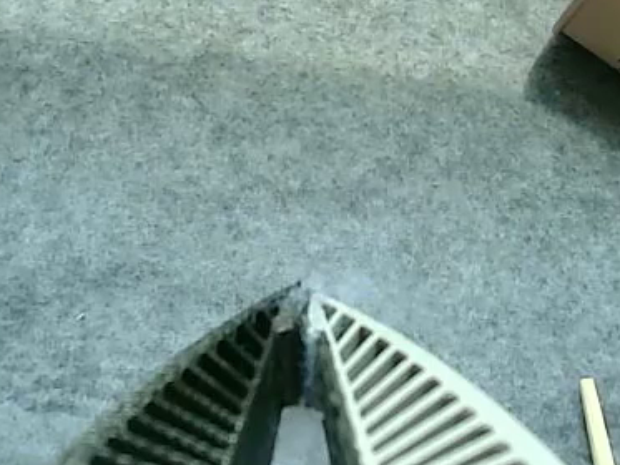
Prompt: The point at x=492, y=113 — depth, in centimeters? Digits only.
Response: 26.0

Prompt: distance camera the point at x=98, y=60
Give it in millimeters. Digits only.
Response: 254

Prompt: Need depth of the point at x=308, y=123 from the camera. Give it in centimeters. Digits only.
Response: 25.1

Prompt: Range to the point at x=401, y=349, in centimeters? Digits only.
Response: 10.9

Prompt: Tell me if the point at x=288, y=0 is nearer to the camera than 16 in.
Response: yep

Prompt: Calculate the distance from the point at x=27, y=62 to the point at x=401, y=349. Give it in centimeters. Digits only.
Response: 19.2

